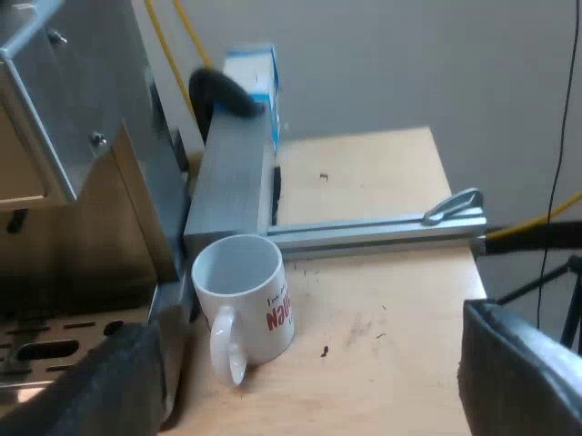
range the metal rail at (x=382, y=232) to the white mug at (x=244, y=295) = 0.205 metres
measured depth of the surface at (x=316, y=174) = 0.760 metres
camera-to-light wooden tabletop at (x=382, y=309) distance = 0.555 metres
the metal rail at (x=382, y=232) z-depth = 0.603 metres
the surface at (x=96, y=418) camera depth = 0.080 metres
